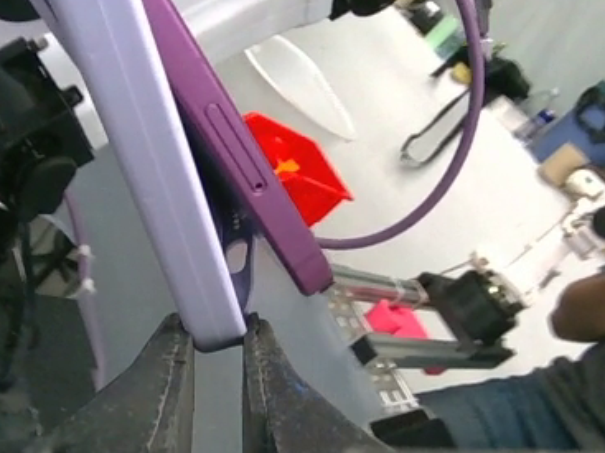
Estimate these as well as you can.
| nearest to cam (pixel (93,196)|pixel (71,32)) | pixel (71,32) |
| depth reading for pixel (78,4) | 0.097 meters |
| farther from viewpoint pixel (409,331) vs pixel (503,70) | pixel (503,70) |
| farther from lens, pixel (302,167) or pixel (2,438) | pixel (302,167) |
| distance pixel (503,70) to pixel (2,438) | 2.285 meters |
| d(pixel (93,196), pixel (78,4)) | 0.530 meters |
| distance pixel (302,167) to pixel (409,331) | 0.273 meters |
